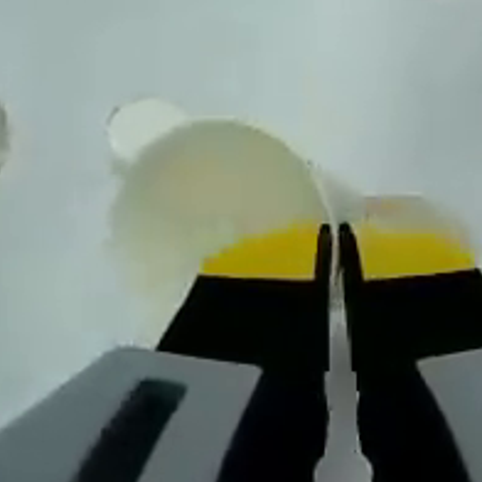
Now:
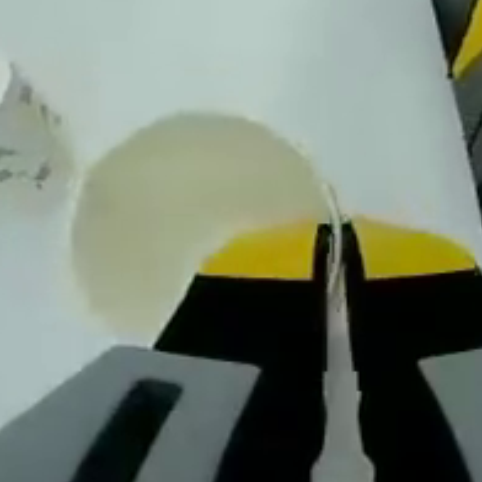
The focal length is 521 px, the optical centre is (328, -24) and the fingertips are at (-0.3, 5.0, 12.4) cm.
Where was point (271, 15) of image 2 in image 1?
[385, 89]
